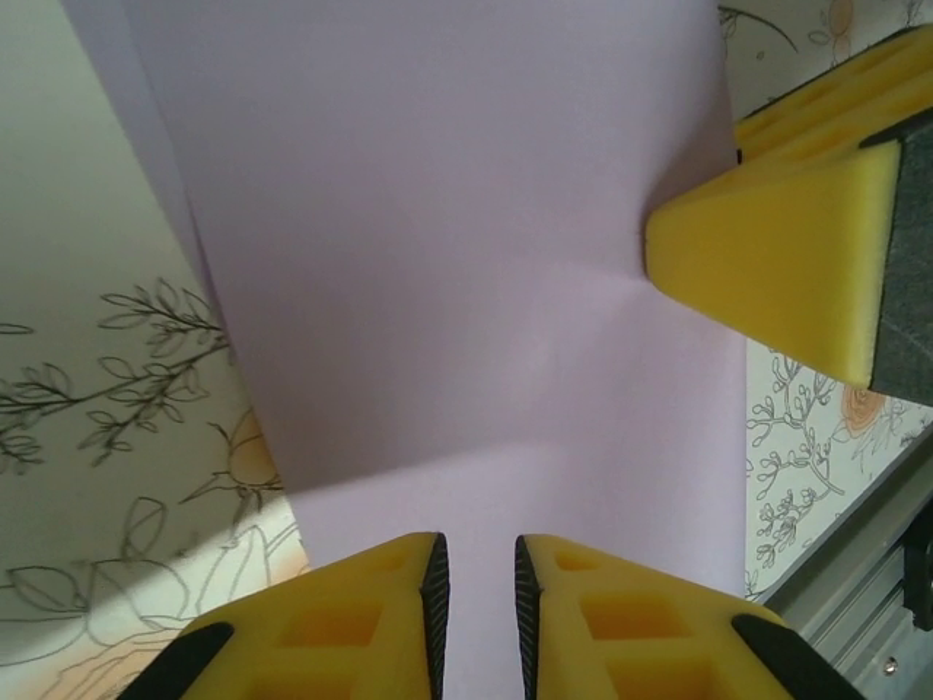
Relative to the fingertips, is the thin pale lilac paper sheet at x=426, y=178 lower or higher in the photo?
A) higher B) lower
A
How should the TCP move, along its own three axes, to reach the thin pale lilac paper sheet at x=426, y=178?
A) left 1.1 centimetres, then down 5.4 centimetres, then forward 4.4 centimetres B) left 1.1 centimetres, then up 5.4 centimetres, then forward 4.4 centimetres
B
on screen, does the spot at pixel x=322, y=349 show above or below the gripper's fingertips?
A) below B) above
B
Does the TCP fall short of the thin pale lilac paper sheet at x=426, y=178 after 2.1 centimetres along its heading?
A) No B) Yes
B
